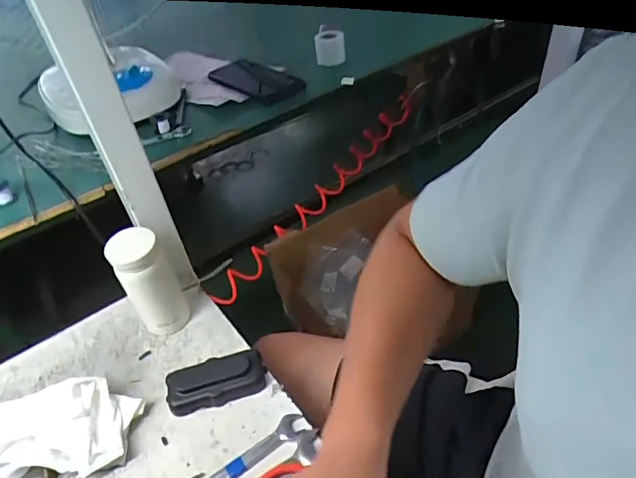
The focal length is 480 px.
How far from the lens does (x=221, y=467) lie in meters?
0.476

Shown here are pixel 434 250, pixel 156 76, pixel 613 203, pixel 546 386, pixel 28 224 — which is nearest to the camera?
pixel 613 203

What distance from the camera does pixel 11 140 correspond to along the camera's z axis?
2.200 feet

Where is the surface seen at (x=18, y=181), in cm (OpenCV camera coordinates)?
(-40.2, -7.6, 64.8)

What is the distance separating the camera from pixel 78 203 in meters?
0.596

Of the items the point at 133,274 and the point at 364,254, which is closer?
the point at 133,274

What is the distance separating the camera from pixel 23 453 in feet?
1.548

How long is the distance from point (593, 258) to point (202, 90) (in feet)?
2.175

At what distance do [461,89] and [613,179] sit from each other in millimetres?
999

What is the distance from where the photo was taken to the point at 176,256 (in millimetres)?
611

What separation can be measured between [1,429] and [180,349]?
0.623ft

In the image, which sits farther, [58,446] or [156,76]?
[156,76]

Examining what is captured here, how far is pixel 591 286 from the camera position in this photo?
9.94 inches

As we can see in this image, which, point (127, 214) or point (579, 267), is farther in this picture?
point (127, 214)

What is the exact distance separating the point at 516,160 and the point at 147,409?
0.450 metres

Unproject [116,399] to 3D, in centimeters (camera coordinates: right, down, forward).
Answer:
(-21.8, 17.3, 52.1)

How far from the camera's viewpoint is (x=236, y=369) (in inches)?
21.10

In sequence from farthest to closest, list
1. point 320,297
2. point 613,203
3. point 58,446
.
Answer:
1. point 320,297
2. point 58,446
3. point 613,203

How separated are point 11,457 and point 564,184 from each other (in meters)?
0.539

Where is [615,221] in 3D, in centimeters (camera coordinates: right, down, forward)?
(15.4, -0.9, 24.9)

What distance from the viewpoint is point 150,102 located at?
68.5 centimetres

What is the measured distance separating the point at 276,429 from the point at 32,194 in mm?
442

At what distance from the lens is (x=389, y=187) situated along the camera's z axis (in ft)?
4.592
